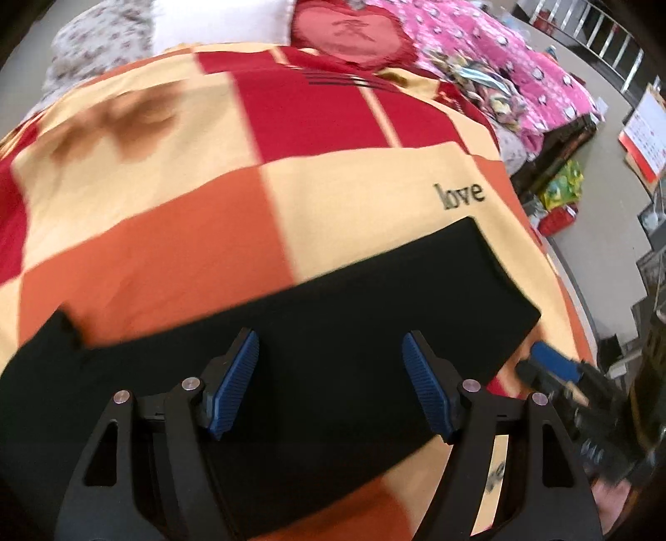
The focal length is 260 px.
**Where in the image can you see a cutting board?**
no cutting board visible

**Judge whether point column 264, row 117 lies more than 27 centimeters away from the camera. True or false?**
false

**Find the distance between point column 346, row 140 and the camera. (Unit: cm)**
19.7

